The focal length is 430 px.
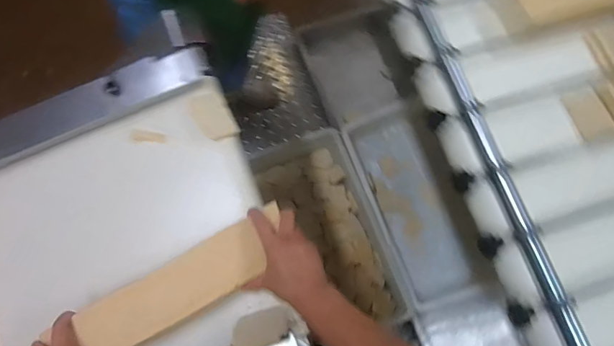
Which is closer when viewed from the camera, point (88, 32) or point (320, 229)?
point (320, 229)

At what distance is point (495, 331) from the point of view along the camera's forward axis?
57.23 inches

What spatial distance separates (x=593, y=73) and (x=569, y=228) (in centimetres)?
25.2

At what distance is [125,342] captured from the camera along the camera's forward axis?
1.763ft

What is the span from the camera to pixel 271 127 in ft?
5.423

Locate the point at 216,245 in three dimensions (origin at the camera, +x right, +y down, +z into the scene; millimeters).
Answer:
(-123, 97, 565)

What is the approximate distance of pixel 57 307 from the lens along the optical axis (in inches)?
23.66

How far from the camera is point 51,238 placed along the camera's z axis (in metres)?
0.634

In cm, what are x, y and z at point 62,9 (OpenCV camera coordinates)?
(-112.2, -75.0, 191.8)

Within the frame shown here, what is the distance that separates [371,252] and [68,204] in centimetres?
99.1

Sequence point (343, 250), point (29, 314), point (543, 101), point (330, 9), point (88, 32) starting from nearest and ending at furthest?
point (29, 314), point (543, 101), point (343, 250), point (330, 9), point (88, 32)

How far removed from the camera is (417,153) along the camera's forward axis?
153.6 cm

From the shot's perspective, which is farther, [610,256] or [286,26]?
[286,26]

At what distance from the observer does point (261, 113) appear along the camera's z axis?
5.349ft

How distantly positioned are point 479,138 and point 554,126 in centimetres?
14.7

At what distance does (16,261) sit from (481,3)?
0.811 metres

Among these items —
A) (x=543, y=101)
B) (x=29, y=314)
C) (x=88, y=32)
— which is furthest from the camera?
(x=88, y=32)

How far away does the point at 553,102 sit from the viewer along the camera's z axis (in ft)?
2.156

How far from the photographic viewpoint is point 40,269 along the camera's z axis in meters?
0.619

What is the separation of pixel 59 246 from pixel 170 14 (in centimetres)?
41.8

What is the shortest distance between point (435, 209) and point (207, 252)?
109.5 cm

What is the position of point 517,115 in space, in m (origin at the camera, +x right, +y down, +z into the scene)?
(0.320, -0.087, 0.664)

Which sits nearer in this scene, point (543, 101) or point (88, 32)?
point (543, 101)
